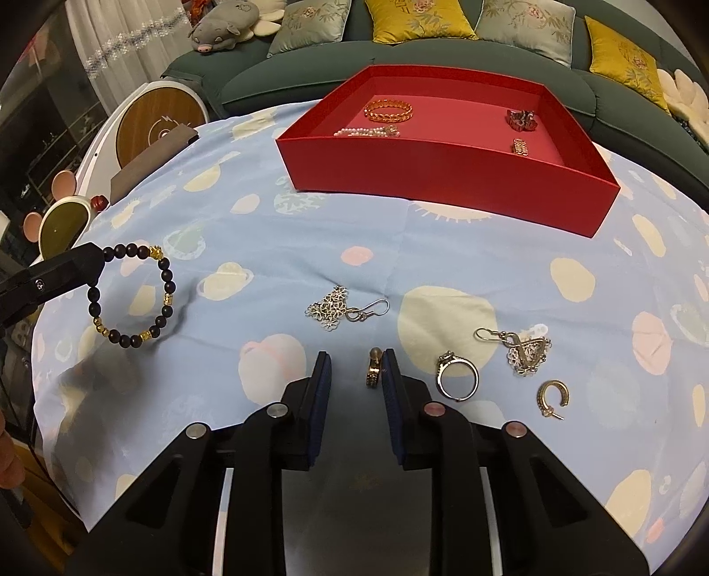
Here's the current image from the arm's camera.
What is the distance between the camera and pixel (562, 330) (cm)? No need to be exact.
11cm

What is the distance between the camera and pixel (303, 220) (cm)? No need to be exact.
19cm

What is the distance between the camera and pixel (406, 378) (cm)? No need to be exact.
10cm

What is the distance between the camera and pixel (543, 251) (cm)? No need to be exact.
14cm

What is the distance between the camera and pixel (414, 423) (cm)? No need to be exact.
7cm

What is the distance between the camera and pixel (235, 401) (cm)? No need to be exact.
13cm

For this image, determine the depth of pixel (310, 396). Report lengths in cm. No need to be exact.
9cm

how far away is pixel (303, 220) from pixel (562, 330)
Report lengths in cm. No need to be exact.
18cm

